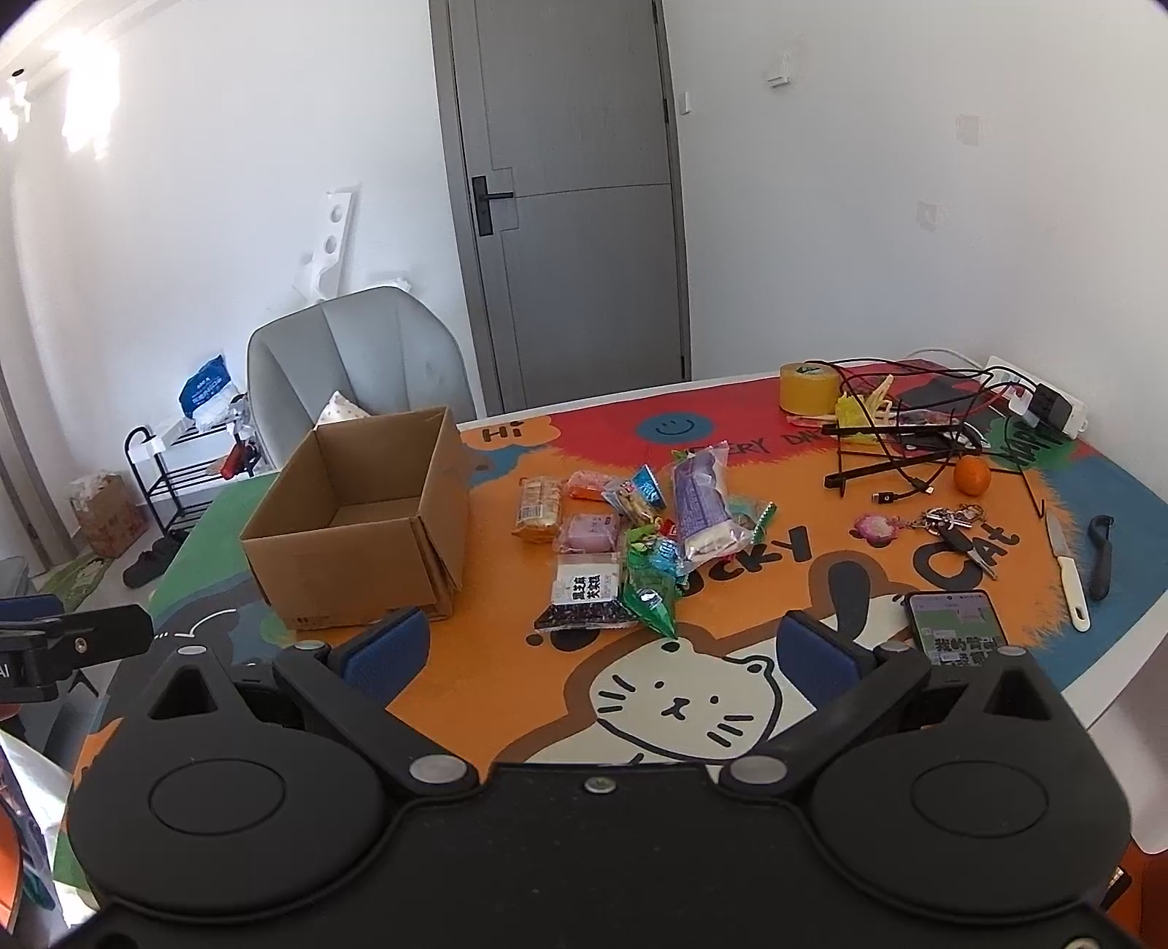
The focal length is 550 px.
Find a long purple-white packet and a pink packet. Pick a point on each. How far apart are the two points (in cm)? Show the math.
Long purple-white packet: pixel (701, 497), depth: about 43.4 cm
Pink packet: pixel (588, 531), depth: about 45.6 cm
Difference in the image plane: about 9.6 cm
Depth difference = 45.6 - 43.4 = 2.2 cm
Straight-line distance = sqrt(difference in the image plane^2 + depth difference^2) = sqrt(9.6^2 + 2.2^2) = 9.8 cm
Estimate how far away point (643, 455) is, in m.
0.614
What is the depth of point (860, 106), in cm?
83.3
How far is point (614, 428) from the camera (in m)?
0.683
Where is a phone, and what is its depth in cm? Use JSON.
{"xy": [957, 632], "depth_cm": 32.0}
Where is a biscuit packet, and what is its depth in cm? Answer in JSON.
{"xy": [539, 508], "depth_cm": 49.5}
